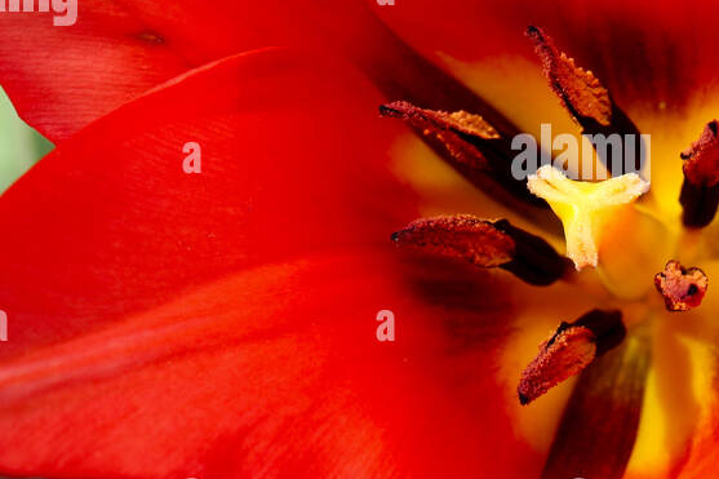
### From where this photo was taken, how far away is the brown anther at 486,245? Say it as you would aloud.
Seventeen centimetres.

